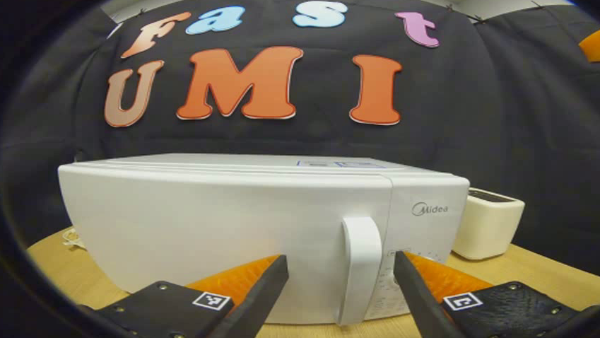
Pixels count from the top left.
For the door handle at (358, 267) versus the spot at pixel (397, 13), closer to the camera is the door handle at (358, 267).
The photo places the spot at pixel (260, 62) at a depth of 0.630 m.
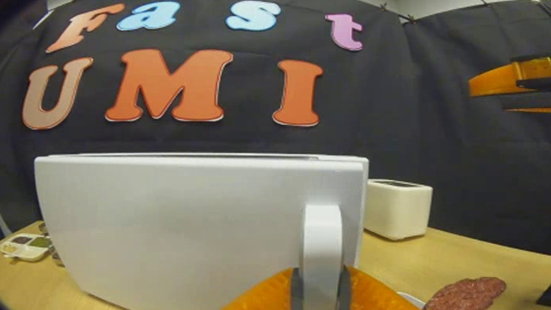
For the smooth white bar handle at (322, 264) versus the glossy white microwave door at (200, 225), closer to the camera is the smooth white bar handle.
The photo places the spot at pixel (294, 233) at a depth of 0.138 m.
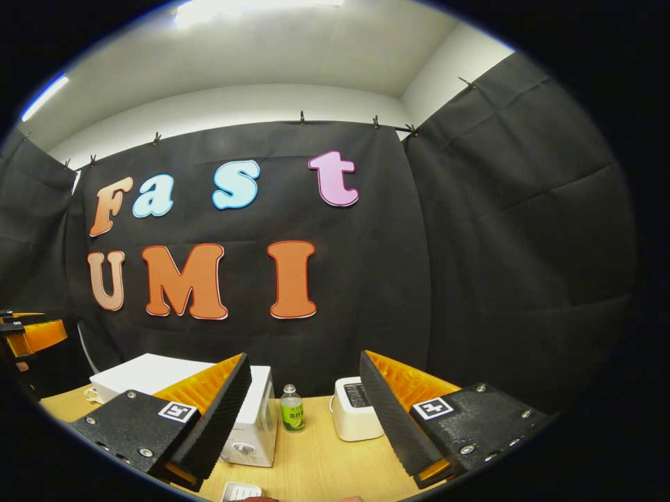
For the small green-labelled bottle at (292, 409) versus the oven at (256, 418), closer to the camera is the oven.
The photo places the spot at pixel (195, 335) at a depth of 0.650 m.
